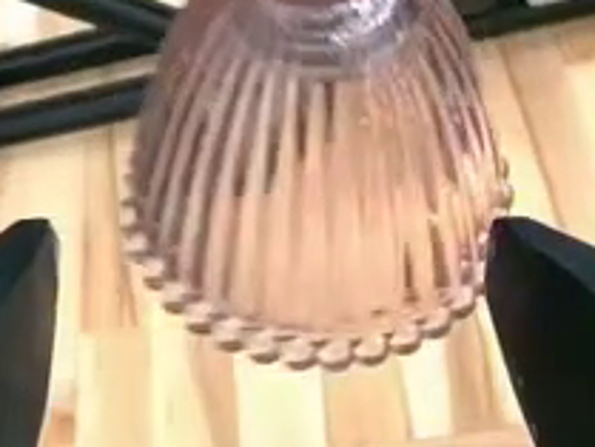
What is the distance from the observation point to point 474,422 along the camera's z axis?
468 mm

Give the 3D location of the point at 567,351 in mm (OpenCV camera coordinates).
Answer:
(26, 12, 95)

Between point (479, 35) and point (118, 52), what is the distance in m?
0.239

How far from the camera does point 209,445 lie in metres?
0.487

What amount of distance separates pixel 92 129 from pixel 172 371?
0.187m

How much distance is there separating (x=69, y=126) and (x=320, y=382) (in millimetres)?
248

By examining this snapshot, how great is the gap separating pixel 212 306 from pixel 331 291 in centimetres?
1.8

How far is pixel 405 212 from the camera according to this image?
13.2cm

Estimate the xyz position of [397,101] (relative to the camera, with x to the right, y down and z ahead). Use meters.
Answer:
(0.014, -0.017, 0.128)

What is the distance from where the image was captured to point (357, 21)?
0.408ft

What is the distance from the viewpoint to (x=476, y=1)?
0.572 metres

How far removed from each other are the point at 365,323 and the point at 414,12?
4.5cm

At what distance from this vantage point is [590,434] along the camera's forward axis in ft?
0.303

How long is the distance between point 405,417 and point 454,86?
362mm

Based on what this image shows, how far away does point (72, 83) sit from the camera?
2.036 feet

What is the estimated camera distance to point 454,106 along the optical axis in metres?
0.133

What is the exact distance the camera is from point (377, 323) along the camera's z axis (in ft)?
0.452

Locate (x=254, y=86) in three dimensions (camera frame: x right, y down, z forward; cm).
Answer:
(-0.6, -1.9, 12.9)
